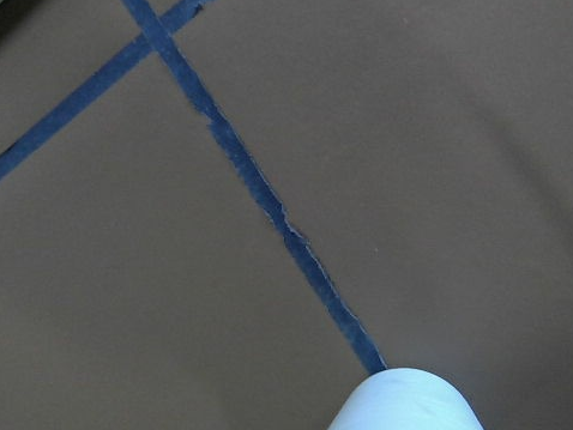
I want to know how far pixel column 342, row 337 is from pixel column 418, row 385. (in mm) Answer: ~42 millimetres.
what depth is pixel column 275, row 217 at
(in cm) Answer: ~24.7 centimetres.
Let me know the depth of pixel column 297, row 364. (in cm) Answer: ~25.1 centimetres.
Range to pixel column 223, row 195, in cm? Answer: ~25.1 centimetres.
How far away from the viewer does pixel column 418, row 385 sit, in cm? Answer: ~21.6 centimetres.
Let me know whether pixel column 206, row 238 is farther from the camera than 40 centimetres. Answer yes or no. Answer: No.
